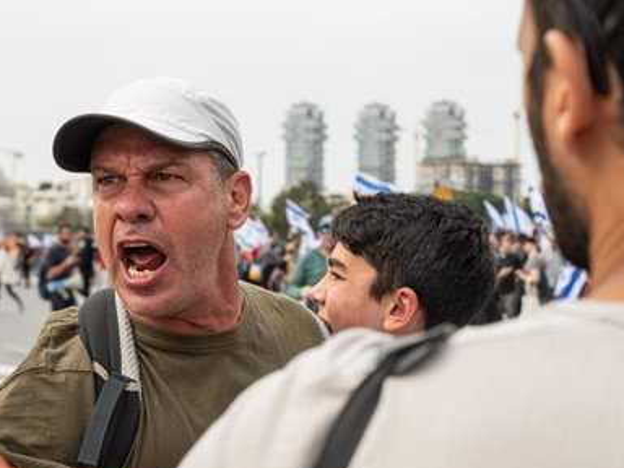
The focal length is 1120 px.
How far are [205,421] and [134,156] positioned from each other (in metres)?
0.59

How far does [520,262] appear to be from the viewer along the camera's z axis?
691 inches

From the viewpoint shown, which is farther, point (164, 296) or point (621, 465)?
point (164, 296)

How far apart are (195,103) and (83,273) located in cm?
1526

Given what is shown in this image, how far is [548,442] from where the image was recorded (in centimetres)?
93

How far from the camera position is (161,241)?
98.3 inches

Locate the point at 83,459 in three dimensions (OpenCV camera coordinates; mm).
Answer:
(-408, 402, 2016)

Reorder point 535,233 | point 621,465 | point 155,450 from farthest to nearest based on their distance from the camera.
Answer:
point 535,233 > point 155,450 > point 621,465

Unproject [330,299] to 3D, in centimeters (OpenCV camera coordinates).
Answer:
(6, 22, 375)

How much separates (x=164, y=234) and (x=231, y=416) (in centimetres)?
148

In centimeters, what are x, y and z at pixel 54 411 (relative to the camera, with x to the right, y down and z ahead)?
(-47, 32, 205)

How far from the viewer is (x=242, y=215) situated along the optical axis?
8.95 feet

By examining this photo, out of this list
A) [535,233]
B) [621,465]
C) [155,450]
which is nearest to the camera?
[621,465]

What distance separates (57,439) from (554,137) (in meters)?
1.27

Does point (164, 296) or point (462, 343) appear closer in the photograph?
point (462, 343)

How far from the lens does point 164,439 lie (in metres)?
2.18

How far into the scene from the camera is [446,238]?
3.57 meters

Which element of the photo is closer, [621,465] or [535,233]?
[621,465]

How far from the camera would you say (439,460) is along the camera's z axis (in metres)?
0.94

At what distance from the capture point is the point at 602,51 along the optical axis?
3.29 feet

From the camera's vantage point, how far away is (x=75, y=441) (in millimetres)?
2059

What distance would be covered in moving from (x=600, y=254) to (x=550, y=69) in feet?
0.60

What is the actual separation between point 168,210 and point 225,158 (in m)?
0.19
